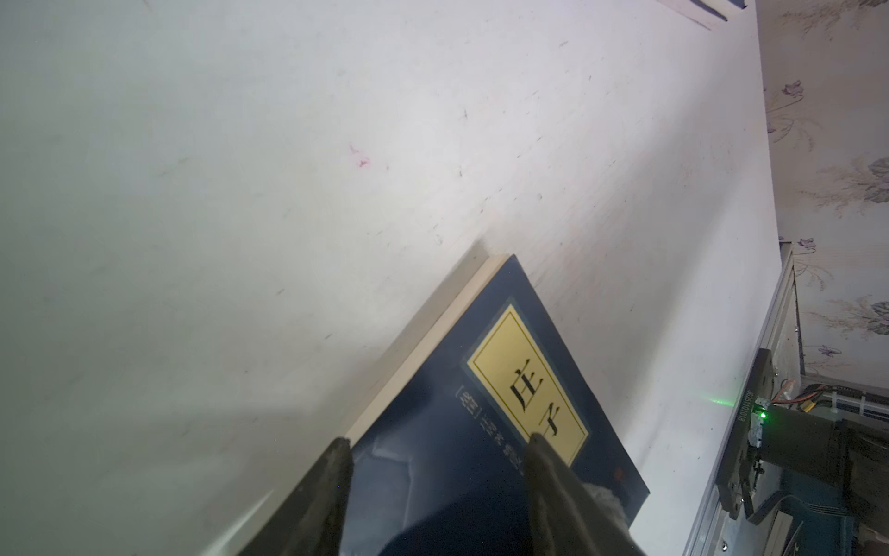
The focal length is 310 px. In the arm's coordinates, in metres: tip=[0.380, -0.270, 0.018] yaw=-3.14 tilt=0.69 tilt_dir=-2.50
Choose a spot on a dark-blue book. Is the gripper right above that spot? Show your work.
Dark-blue book: at (433, 399)
Where the gripper would land: (420, 431)
Offset right in the image ≈ 0.005 m
Offset up in the image ≈ 0.009 m
Image right, in the arm's axes = (cos(yaw), sin(yaw)) = (cos(-3.14), sin(-3.14)) = (-1.000, -0.002)
Image up, in the arm's axes = (-sin(yaw), cos(yaw)) = (0.002, -1.000)
Move = offset right × image right + offset up × image up = 0.005 × (-1.000, -0.002) + 0.009 × (0.002, -1.000) = (-0.005, -0.009) m
New position = tip + move = (0.380, -0.270) + (-0.005, -0.009) = (0.375, -0.279) m
Length of the move = √((-0.005)² + (-0.009)²) = 0.010 m
Lined up (within 0.02 m)? 0.010 < 0.02, so yes
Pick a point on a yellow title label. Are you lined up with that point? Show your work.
Yellow title label: at (526, 380)
Where the gripper would land: (420, 431)
Offset right in the image ≈ 0.051 m
Offset up in the image ≈ 0.006 m
Image right, in the arm's axes = (cos(yaw), sin(yaw)) = (cos(-3.14), sin(-3.14)) = (-1.000, -0.002)
Image up, in the arm's axes = (-sin(yaw), cos(yaw)) = (0.002, -1.000)
Move = offset right × image right + offset up × image up = 0.051 × (-1.000, -0.002) + 0.006 × (0.002, -1.000) = (-0.051, -0.006) m
New position = tip + move = (0.380, -0.270) + (-0.051, -0.006) = (0.329, -0.276) m
Length of the move = √((-0.051)² + (-0.006)²) = 0.051 m
Lined up (within 0.02 m)? 0.051 ≥ 0.02, so no
